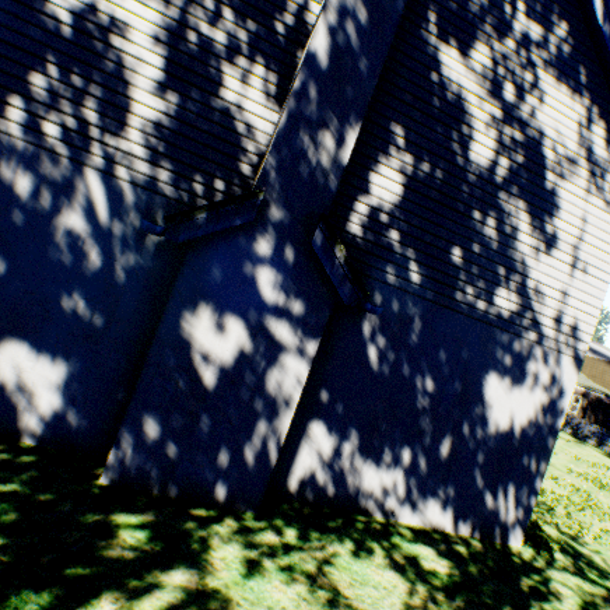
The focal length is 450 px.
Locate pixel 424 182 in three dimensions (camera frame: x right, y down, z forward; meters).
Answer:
(1.89, -1.92, 6.81)

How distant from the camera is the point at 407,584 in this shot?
5705mm

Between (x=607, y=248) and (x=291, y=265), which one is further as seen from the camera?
(x=607, y=248)

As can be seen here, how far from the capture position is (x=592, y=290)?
7.83 m

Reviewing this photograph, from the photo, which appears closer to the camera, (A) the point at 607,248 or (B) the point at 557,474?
(A) the point at 607,248

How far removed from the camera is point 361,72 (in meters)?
5.76

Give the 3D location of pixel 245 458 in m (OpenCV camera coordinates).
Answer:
(-0.75, 1.99, 6.02)

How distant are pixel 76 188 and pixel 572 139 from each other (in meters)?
7.82

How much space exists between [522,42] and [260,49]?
4350 millimetres

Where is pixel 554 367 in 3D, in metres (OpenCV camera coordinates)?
(4.48, 1.11, 7.81)

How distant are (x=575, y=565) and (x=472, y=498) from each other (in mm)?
2505

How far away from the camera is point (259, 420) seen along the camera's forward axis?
6005 millimetres

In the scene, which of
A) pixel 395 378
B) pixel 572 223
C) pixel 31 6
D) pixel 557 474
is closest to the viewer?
pixel 31 6

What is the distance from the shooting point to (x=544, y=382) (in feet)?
25.6

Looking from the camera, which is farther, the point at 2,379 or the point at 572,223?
the point at 572,223

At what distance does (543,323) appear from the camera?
7645 mm

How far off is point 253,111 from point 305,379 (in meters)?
3.74

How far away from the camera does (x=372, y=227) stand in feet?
21.9

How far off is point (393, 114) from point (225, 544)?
615cm

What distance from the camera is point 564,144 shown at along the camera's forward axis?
24.1 ft

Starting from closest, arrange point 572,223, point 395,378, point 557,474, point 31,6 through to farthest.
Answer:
point 31,6 → point 395,378 → point 572,223 → point 557,474

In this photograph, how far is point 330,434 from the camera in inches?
273

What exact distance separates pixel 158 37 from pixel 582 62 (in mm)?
6885
